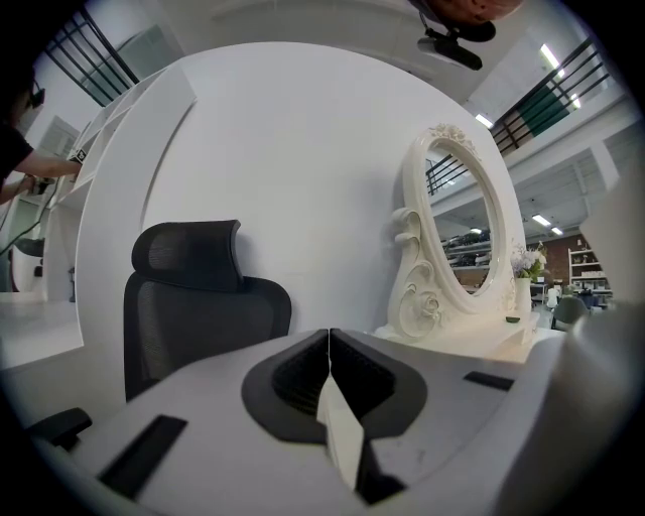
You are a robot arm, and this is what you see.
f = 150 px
Prompt: Who is nearer to the camera, the surface at 307,161 or the surface at 259,324?
Response: the surface at 259,324

Prompt: What's the camera's distance to the surface at 287,249?
Response: 398 mm

Prompt: Is it more than 670 mm from the camera to the surface at 346,170?
Response: no

Prompt: What is the distance between the camera and the surface at 372,162?
Response: 447 mm

Prompt: What distance is the surface at 302,182 from the camera at?
Response: 420 mm

Prompt: What's the spatial distance between the surface at 392,283 and the surface at 346,170?
Response: 370 mm

Prompt: What's the camera depth reading for the surface at 392,283?
Response: 411 mm

